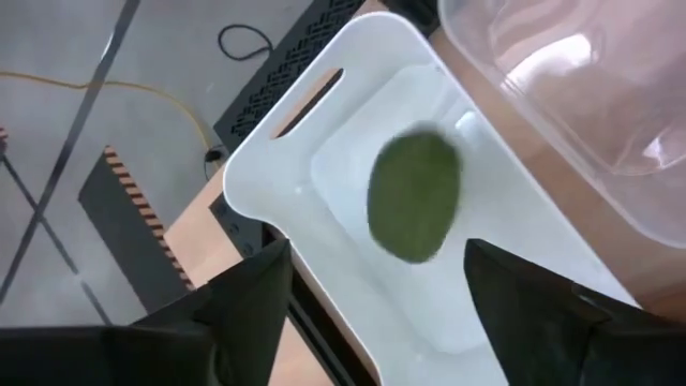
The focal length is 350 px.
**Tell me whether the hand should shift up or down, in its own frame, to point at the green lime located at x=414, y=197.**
Go down.

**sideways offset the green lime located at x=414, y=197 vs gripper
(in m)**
From here, 0.036 metres right.

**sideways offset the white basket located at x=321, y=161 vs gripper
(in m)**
From here, 0.030 metres left.

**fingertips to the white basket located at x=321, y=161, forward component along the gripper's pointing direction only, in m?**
It's 0.159 metres.

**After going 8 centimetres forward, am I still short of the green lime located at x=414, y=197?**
Yes

